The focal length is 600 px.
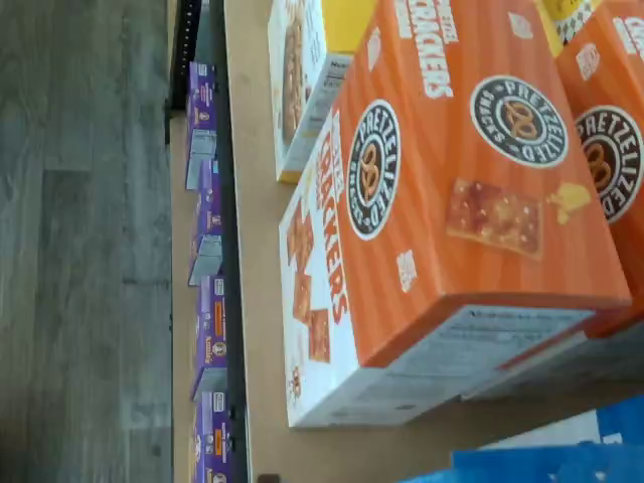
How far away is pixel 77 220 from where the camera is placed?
3.771 feet

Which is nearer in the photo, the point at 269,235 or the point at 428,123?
the point at 428,123

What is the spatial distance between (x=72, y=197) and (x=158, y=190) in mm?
158

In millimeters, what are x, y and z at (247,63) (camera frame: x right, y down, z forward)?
(-67, -150, 485)

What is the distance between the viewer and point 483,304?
195 mm

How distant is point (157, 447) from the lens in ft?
3.33

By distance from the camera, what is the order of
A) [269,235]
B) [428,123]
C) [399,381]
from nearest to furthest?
[428,123] → [399,381] → [269,235]

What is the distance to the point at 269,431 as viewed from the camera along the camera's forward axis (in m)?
0.36

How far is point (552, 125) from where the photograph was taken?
9.03 inches

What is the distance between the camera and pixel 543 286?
0.19 m

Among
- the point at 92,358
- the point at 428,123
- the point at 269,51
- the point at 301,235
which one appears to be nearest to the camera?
the point at 428,123

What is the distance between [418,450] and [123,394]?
2.568 feet

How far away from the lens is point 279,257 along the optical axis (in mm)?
413

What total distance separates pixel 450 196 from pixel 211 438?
664 mm

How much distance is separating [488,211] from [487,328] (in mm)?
43

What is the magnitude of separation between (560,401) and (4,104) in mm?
1212

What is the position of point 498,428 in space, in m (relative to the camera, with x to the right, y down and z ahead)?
(0.109, 0.114, 0.397)

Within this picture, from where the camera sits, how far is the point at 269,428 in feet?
1.18

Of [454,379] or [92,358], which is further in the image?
[92,358]

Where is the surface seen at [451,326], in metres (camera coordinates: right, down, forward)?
(0.042, 0.026, 0.211)

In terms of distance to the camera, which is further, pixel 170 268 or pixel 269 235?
pixel 170 268

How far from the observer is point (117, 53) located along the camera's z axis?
1.36 m

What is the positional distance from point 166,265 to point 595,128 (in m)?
0.98
